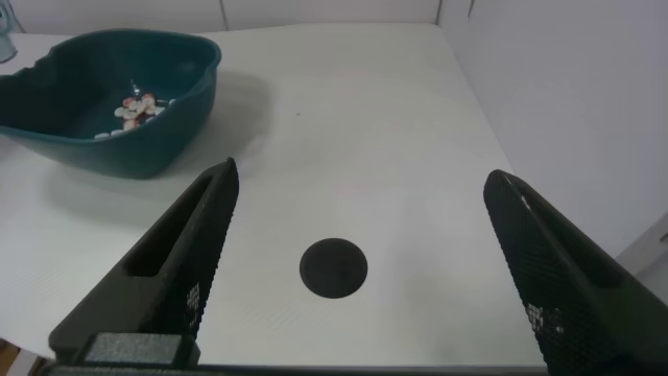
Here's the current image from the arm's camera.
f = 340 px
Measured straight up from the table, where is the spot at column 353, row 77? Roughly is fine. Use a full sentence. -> The spot at column 353, row 77 is 0 centimeters above the table.
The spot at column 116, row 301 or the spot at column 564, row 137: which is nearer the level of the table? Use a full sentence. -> The one that's lower is the spot at column 564, row 137.
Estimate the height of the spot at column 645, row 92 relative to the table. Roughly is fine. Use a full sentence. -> Relative to the table, the height of the spot at column 645, row 92 is 14 centimeters.
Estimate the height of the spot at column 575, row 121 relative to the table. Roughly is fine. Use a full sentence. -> Relative to the table, the height of the spot at column 575, row 121 is 9 centimeters.
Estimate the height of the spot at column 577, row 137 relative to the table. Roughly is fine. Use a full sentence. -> Measured up from the table, the spot at column 577, row 137 is at 8 centimeters.
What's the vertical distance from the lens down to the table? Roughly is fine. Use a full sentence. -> The lens's height over the table is 27 centimeters.
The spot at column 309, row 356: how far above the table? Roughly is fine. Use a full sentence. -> The spot at column 309, row 356 is 0 centimeters above the table.
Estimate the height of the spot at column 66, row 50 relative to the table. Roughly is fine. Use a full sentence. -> Measured up from the table, the spot at column 66, row 50 is at 8 centimeters.
